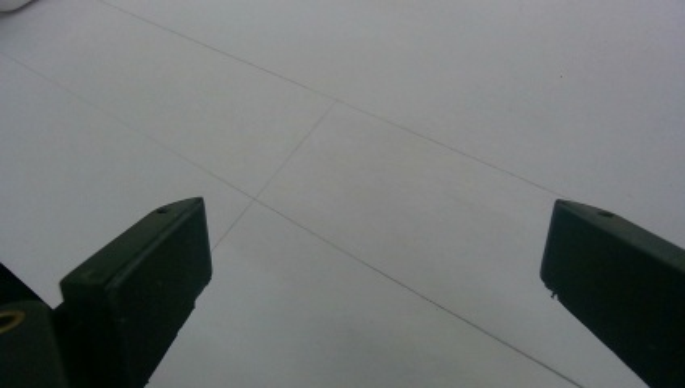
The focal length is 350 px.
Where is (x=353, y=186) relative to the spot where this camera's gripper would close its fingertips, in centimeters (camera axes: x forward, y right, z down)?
(10.4, -0.2, -1.1)

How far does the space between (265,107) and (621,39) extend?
0.273m

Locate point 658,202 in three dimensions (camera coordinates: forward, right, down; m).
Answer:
(0.198, 0.179, 0.005)

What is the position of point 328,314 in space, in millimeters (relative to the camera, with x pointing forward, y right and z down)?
(180, -7, 62)

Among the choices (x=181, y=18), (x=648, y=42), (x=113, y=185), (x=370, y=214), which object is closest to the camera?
(x=370, y=214)

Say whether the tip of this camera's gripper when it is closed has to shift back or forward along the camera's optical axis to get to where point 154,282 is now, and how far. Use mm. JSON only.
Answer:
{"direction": "back", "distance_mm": 46}

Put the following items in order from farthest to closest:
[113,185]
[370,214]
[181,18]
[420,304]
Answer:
[181,18]
[113,185]
[370,214]
[420,304]

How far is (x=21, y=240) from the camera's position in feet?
0.697

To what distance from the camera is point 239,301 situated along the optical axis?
0.610 feet

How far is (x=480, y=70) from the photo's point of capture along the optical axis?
258 millimetres

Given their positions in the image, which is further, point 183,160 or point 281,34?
point 281,34

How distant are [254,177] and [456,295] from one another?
0.453ft

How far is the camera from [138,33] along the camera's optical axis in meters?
0.306

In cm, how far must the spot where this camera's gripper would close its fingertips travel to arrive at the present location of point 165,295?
6.3

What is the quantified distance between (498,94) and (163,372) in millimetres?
263

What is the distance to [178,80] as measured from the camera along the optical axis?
273 mm

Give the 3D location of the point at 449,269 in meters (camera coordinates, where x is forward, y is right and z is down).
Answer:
(0.187, 0.058, 0.040)

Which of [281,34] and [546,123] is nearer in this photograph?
[546,123]

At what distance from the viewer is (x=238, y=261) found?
0.647ft

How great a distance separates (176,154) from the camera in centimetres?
23.7

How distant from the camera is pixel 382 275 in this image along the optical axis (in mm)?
188

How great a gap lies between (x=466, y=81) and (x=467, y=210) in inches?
4.15

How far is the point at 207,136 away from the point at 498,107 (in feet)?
0.660

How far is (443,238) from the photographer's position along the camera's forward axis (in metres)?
0.196

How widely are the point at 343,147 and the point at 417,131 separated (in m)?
0.051

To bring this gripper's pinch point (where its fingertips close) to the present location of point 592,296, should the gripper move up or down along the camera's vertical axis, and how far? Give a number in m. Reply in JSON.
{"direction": "down", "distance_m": 0.017}

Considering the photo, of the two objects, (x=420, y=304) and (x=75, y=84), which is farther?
(x=75, y=84)
